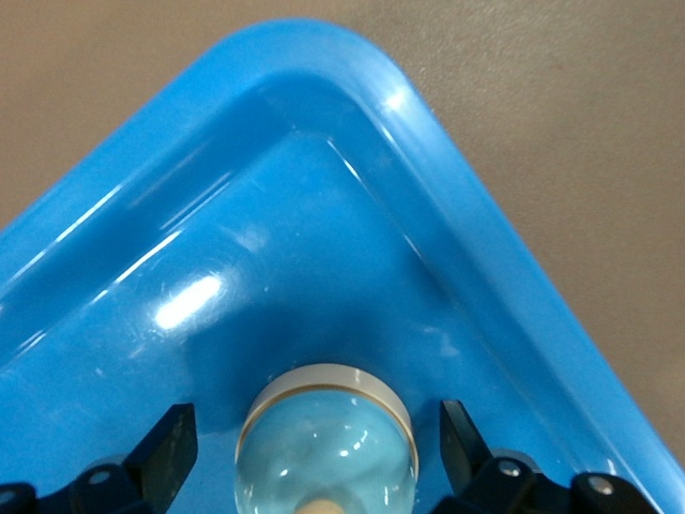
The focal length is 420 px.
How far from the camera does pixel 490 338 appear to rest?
0.14 metres

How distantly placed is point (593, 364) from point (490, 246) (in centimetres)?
4.5

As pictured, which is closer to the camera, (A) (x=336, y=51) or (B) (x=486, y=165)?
(A) (x=336, y=51)

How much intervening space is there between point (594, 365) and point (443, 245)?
0.05 m

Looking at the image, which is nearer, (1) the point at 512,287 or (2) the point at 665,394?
(1) the point at 512,287

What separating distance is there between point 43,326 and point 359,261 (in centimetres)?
10.9

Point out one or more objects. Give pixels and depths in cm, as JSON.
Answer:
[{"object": "tray floor", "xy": [268, 246], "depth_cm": 13.9}, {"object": "blue bell", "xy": [326, 450], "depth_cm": 11.7}]

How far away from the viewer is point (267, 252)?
0.456 feet

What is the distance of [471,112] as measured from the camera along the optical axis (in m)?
0.13

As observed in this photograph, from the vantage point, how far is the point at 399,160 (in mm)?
107

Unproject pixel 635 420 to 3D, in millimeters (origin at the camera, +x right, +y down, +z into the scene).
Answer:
(82, 46, 116)

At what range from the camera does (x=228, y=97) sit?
0.10 m

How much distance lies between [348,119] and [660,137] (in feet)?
0.34

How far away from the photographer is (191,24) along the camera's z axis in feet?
0.43

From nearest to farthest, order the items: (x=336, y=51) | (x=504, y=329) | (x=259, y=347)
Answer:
(x=336, y=51) → (x=504, y=329) → (x=259, y=347)

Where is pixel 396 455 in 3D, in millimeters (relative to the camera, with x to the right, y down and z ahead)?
(15, 59, 123)

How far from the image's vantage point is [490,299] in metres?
0.12

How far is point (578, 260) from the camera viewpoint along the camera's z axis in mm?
142
